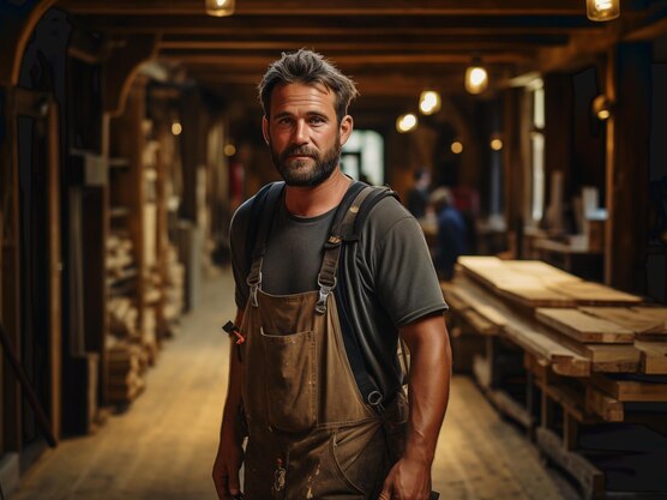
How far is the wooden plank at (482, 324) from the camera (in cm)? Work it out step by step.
Edges: (461, 312), (498, 335)
Real span ≈ 29.0 cm
Span in pixels = √((498 - 461)² + (335 - 312)²) = 44 px
Focal length ≈ 1060 px
Depth = focal length × real span / span in pixels = 1060 × 29.0 / 44 = 698.6 cm
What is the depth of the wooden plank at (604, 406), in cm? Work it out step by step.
Edges: (585, 397), (624, 417)
Real span ≈ 20.4 cm
Span in pixels = √((624 - 585)² + (417 - 397)²) = 44 px
Depth = focal length × real span / span in pixels = 1060 × 20.4 / 44 = 491.5 cm
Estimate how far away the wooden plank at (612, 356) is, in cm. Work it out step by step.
Edges: (583, 352), (640, 352)
Real span ≈ 26.3 cm
Span in pixels = 640 - 583 = 57 px
Depth = focal length × real span / span in pixels = 1060 × 26.3 / 57 = 489.1 cm
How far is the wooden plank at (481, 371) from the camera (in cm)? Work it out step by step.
Edges: (480, 355), (484, 387)
Real span ≈ 28.4 cm
Span in pixels = √((484 - 480)² + (387 - 355)²) = 32 px
Depth = focal length × real span / span in pixels = 1060 × 28.4 / 32 = 940.8 cm
